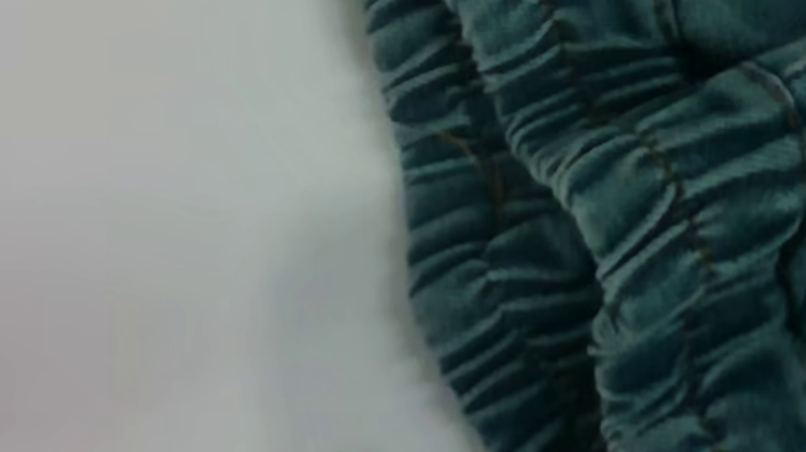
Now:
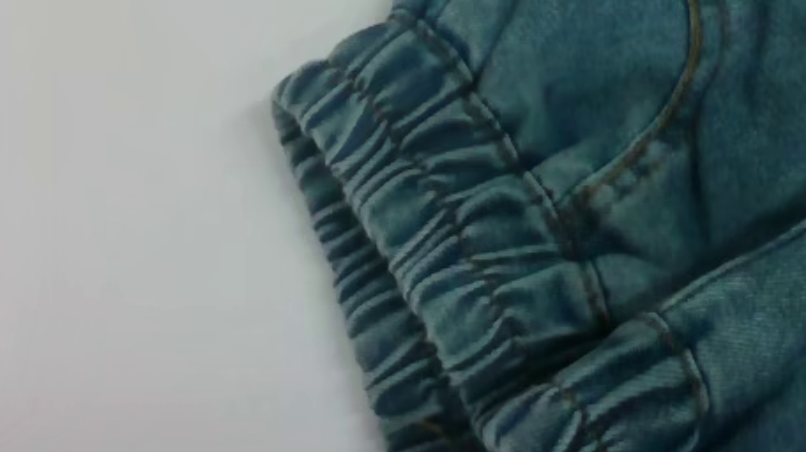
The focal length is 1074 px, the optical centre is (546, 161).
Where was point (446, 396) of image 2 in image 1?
[477, 106]
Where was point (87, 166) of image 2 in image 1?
out of view
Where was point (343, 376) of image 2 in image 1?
[357, 80]
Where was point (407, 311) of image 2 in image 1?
[439, 7]
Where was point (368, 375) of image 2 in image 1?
[387, 75]
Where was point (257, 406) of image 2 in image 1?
[255, 104]
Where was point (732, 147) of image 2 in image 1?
out of view
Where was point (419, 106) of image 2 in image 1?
out of view
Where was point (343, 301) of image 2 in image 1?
out of view
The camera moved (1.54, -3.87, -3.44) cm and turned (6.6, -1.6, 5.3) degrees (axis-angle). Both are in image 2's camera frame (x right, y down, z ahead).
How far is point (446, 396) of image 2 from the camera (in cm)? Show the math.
Same point in image 1: (477, 106)
Lens distortion: small
Corrected for the turn = (477, 106) rotated by (-6.6, 1.6, -5.3) degrees = (508, 235)
Disparity in y = 235 − 396 = -161 px
Pixels from centre = 235 − 161 = 74 px
Depth = (focal length × move down − pixels from centre × move ahead) ÷ disparity = (1074 × (-3.87) − 74 × (-3.44)) ÷ (-161) = (-4156.38 − (-254.56)) ÷ (-161) = -3901.82 ÷ (-161) = 24.2 cm
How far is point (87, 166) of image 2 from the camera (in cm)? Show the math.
Same point in image 1: out of view, so can't triangulate
Depth by eye ≈ 27.4 cm
